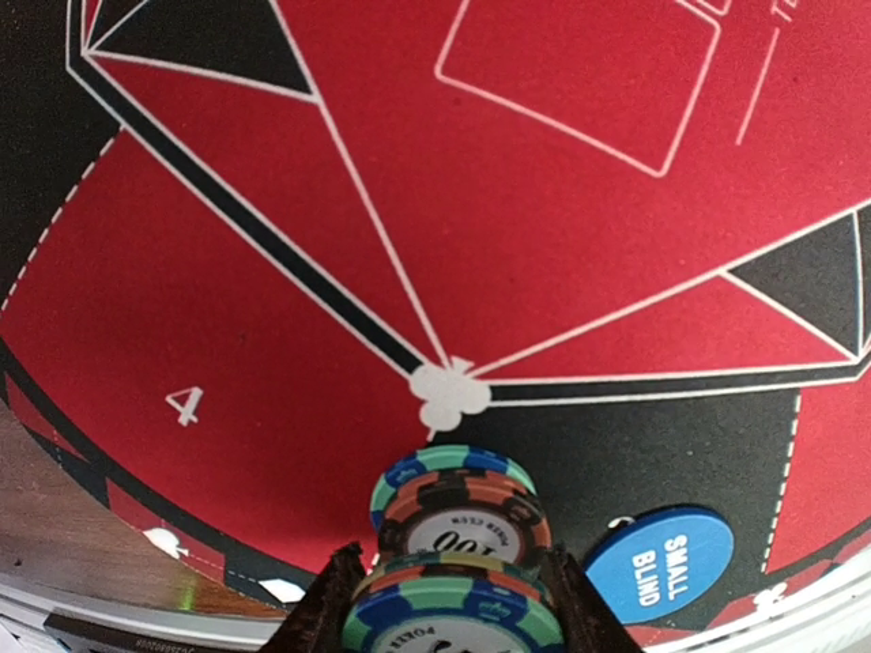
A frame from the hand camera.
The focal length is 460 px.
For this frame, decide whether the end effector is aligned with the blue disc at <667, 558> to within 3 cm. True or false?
False
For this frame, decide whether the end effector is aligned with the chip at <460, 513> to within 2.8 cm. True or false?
True
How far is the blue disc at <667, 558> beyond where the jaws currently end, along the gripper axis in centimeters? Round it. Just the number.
1
